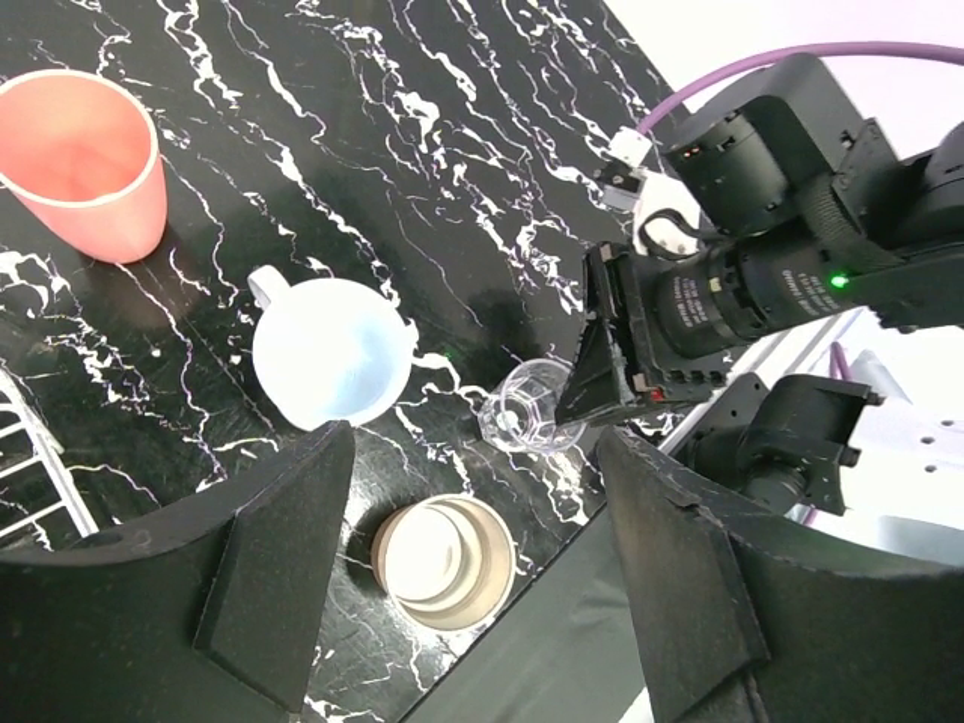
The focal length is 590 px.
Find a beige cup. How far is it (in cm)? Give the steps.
Position in the image: (443, 553)
Edges: (421, 501), (471, 627)
Apparent size = sqrt((471 - 421)^2 + (627 - 501)^2) = 136 px
Real size: about 8.4 cm
Distance = focal length * real size / apparent size = 590 * 8.4 / 136 = 36.4 cm
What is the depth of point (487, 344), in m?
0.465
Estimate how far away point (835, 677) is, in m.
0.058
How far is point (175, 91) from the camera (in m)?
0.427
